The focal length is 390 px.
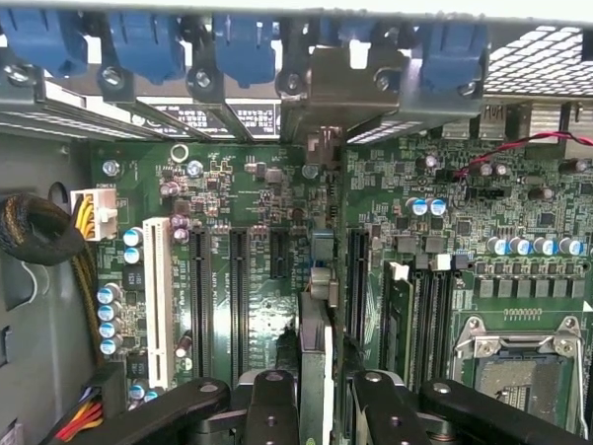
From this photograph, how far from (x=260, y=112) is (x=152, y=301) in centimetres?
10.9

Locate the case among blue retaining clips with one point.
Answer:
(353, 84)

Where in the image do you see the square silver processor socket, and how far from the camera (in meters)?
(521, 355), 0.215 meters

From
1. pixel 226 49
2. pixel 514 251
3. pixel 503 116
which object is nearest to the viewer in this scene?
pixel 226 49

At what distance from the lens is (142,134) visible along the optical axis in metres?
0.172

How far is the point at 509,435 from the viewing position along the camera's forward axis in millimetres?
79

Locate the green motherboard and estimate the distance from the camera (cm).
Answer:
(259, 184), 20.0 cm

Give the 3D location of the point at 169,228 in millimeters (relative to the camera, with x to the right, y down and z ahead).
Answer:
(-64, 3, 195)

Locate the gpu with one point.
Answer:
(316,379)

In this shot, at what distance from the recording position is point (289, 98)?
94mm

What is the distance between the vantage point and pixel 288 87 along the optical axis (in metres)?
0.090

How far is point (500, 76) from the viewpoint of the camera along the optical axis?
5.36 inches

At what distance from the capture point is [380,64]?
0.289 ft

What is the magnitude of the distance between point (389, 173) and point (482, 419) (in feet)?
0.449

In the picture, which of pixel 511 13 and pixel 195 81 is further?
pixel 195 81

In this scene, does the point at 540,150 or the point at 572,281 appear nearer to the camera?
the point at 540,150

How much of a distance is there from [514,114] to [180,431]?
0.616 feet

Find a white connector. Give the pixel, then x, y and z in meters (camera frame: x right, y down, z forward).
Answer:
(158, 291), at (-0.069, 0.034, 0.193)

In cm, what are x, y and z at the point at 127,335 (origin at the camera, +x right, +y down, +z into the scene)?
(-9.0, 6.0, 20.5)

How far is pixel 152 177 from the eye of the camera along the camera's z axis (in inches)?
7.76

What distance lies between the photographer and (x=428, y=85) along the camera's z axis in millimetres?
86

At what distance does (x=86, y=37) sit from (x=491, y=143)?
0.612 feet
